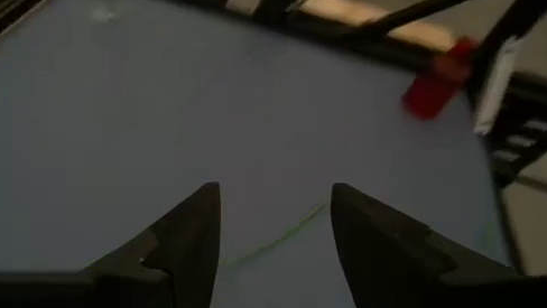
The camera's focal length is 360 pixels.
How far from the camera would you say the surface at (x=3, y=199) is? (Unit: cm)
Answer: Around 34.5 centimetres.
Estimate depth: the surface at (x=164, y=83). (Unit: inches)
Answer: Around 19.4 inches.
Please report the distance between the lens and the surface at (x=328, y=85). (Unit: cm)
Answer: Around 57.3 centimetres.
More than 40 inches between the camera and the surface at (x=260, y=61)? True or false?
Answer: False.
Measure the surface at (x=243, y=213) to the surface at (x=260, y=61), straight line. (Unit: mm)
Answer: Around 272 millimetres.
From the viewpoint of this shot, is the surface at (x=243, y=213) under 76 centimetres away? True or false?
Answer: True.
